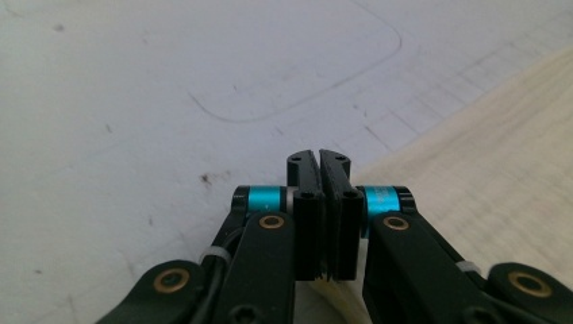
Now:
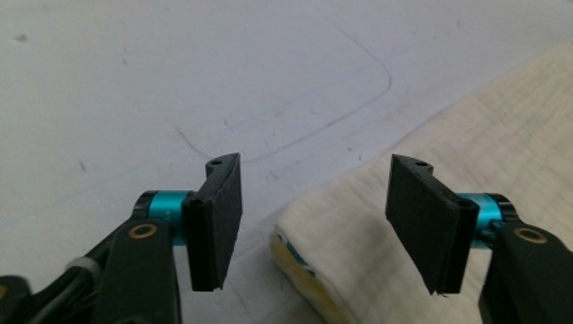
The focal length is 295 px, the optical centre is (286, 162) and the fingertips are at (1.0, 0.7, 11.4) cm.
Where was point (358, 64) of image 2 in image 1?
[368, 29]
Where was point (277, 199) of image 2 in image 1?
[282, 152]
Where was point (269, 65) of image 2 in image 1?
[278, 35]
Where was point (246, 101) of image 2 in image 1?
[255, 68]
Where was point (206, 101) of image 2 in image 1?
[217, 70]
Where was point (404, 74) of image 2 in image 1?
[416, 36]
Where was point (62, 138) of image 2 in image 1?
[91, 106]
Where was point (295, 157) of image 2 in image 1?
[300, 115]
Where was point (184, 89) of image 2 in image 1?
[197, 61]
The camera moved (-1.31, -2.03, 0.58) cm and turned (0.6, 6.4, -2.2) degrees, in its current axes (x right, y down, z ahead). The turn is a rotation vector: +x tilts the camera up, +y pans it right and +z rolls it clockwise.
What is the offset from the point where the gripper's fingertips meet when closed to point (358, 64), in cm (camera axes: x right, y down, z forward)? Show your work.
Match in image 1: (368, 29)
Lens distortion: small
Without the rotation = (368, 29) rotated by (-0.6, -6.4, 2.2) degrees = (338, 38)
Parallax in y = 38 - 64 = -26 px
Pixels from centre = 38 - 162 = -124 px
Depth = (focal length · move down - pixels from centre · move ahead) / parallax = (295 · (-2.03) - (-124) · 0.58) / (-26) = (-598.85 - (-71.92)) / (-26) = -526.93 / (-26) = 20.3 cm
Right of the camera = (x - centre x) · depth / focal length = (358 - 286) · 20.3 / 295 = 5.0 cm
Down from the camera = (y - centre y) · depth / focal length = (64 - 162) · 20.3 / 295 = -6.7 cm
Offset = (right, down, depth) - fingertips = (5.0, -6.7, 20.3) - (1.0, 0.7, 11.4) = (4.0, -7.4, 8.9) cm
Would the fingertips close on that exact spot? no
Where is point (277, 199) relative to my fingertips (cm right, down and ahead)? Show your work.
Match in image 1: (282, 152)
Lens distortion: small
Without the rotation = (282, 152) rotated by (-0.6, -6.4, 2.2) degrees = (249, 154)
Parallax in y = 154 - 199 = -45 px
Pixels from centre = 154 - 162 = -8 px
Depth = (focal length · move down - pixels from centre · move ahead) / parallax = (295 · (-2.03) - (-8) · 0.58) / (-45) = (-598.85 - (-4.64)) / (-45) = -594.21 / (-45) = 13.2 cm
Right of the camera = (x - centre x) · depth / focal length = (277 - 286) · 13.2 / 295 = -0.4 cm
Down from the camera = (y - centre y) · depth / focal length = (199 - 162) · 13.2 / 295 = 1.7 cm
Offset = (right, down, depth) - fingertips = (-0.4, 1.7, 13.2) - (1.0, 0.7, 11.4) = (-1.4, 1.0, 1.8) cm
Would the fingertips close on that exact spot? maybe
